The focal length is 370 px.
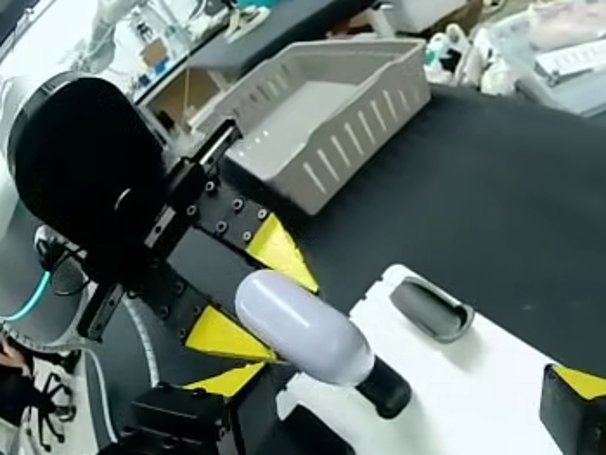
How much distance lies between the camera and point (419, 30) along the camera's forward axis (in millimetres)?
1419

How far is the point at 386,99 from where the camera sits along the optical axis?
0.384 metres

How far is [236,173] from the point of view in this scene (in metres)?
0.576

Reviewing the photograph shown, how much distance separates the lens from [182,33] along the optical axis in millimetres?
2784

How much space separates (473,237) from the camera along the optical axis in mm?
272

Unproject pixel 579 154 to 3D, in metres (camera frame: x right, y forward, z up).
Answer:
(0.242, 0.255, 0.070)

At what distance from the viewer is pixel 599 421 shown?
54 millimetres

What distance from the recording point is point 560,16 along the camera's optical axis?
59.2cm

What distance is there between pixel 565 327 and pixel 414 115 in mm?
315

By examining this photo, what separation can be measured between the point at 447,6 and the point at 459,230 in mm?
1589

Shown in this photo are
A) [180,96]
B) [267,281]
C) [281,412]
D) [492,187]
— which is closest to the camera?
[267,281]

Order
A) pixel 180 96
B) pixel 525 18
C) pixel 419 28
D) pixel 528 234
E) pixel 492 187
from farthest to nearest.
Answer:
1. pixel 180 96
2. pixel 419 28
3. pixel 525 18
4. pixel 492 187
5. pixel 528 234

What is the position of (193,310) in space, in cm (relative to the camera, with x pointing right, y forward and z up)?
(-4.5, 14.0, -3.2)

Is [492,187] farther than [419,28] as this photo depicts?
No

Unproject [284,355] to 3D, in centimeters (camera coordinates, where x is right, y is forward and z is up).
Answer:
(-0.8, 11.8, -4.2)

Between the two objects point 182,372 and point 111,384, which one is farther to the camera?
point 111,384

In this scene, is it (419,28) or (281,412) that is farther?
(419,28)

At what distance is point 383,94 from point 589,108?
1.086 ft

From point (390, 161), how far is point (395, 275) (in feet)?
0.507

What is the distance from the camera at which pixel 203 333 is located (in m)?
0.136

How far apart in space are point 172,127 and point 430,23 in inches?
97.49

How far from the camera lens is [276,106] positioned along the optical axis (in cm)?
65.7

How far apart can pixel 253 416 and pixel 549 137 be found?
34.6 centimetres
